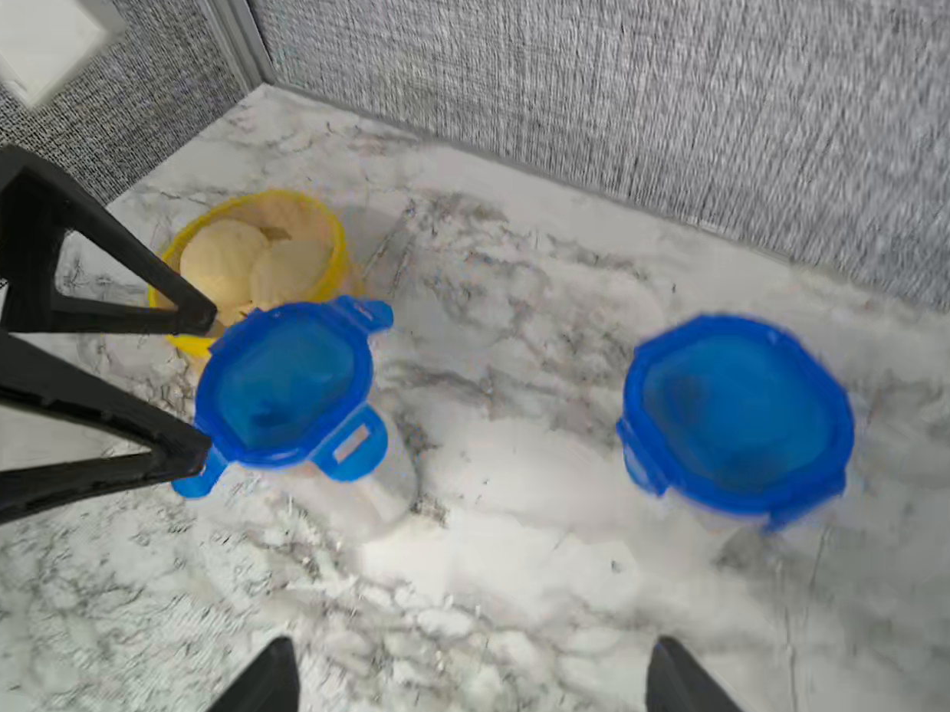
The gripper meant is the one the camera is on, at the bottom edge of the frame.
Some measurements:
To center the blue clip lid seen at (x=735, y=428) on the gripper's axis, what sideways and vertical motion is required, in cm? Aligning the claw with the blue clip lid seen at (x=735, y=428) in gripper coordinates takes 10.8 cm to the right and 2.6 cm down.
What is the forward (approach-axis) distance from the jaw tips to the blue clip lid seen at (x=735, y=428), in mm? 123 mm.
